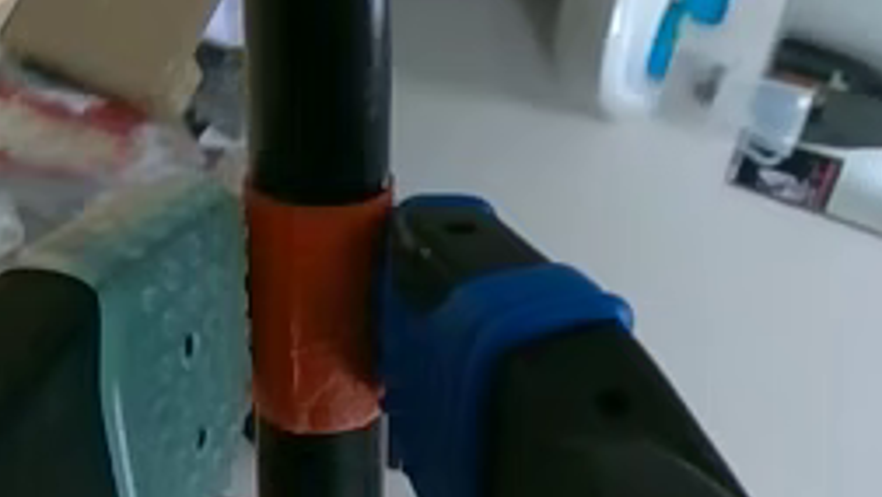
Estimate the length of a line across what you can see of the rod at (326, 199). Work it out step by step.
Real size: about 1.2 cm
Edge pixels: (250, 199), (390, 199)
Apparent size = 390 - 250 = 140 px
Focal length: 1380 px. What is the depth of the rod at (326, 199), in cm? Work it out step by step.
Distance = focal length * real size / apparent size = 1380 * 1.2 / 140 = 11.8 cm
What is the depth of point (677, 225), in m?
2.247
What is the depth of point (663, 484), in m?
0.078
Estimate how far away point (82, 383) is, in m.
0.094
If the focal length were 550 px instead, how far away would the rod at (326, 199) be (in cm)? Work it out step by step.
Distance = focal length * real size / apparent size = 550 * 1.2 / 140 = 4.7 cm
